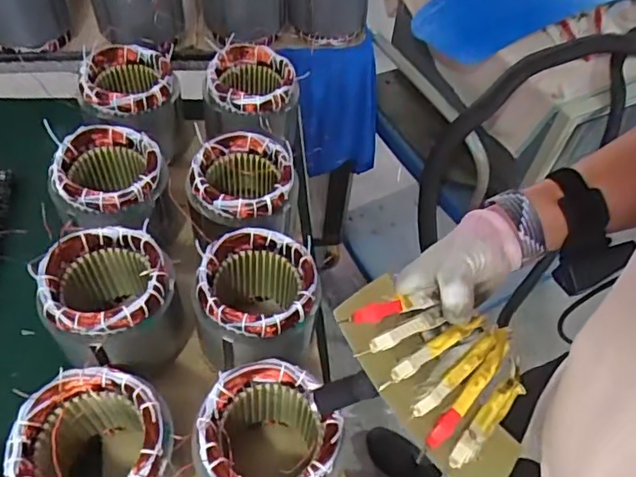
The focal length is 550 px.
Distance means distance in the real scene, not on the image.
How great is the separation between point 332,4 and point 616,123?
1.853 ft

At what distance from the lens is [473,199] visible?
1.09 m

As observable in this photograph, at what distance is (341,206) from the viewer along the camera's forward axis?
1495mm

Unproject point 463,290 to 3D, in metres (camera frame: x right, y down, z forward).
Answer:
(0.109, 0.039, 0.414)

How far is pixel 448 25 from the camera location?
116.3cm

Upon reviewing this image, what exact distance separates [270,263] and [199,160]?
0.581 feet

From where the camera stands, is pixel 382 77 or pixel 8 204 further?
pixel 382 77

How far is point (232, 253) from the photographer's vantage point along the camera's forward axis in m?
0.70

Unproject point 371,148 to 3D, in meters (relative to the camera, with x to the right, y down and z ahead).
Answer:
(0.130, -0.221, 1.343)

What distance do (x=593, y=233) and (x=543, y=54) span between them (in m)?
0.64

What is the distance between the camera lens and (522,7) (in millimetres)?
1293

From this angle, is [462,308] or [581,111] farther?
[581,111]

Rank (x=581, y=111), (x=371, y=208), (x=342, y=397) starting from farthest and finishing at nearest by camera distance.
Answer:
(x=371, y=208) → (x=581, y=111) → (x=342, y=397)

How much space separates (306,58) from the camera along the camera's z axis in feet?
3.56

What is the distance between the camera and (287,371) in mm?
586

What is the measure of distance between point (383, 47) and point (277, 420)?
0.88 m

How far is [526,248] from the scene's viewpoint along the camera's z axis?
1.610 ft

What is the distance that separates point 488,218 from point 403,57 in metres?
0.79

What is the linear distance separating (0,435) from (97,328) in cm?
23.2

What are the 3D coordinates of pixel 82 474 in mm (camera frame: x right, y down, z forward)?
(-284, 285, 662)

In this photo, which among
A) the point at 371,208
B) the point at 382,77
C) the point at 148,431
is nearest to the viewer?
the point at 148,431

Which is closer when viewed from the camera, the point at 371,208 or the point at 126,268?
the point at 126,268

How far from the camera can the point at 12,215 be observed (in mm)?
876
